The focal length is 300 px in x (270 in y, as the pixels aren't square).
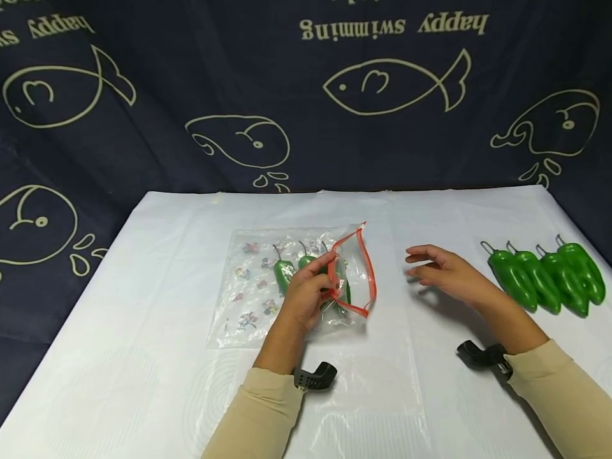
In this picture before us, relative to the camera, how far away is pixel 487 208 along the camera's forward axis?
65.8 centimetres

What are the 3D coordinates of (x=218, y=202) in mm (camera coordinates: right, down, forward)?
(-215, -73, 744)

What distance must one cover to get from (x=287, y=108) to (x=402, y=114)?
20.6cm

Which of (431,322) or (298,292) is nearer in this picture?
(298,292)

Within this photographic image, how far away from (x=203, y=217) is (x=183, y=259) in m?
0.132

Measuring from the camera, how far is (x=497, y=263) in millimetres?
534

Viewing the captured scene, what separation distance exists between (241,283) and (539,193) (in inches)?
27.89

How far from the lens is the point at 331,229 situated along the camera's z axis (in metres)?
0.622

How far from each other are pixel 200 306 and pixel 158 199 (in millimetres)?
383

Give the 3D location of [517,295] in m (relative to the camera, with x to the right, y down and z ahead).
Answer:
(0.361, 0.127, 0.495)

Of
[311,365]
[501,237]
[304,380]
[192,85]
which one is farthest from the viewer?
[501,237]

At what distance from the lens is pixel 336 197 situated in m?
0.724

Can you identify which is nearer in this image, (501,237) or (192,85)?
(192,85)

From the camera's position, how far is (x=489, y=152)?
23.55 inches

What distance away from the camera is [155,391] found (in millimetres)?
455

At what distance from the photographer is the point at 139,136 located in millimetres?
652

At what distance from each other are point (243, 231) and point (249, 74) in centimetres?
32.8

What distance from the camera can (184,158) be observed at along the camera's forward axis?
2.199 feet

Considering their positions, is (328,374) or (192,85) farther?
(192,85)

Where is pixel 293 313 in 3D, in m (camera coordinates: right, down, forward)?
(-0.018, 0.132, 0.421)

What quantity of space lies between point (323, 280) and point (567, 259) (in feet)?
1.477

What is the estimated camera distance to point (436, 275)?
42.5 centimetres

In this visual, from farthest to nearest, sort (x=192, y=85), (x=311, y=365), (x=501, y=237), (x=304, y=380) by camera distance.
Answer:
1. (x=501, y=237)
2. (x=192, y=85)
3. (x=311, y=365)
4. (x=304, y=380)
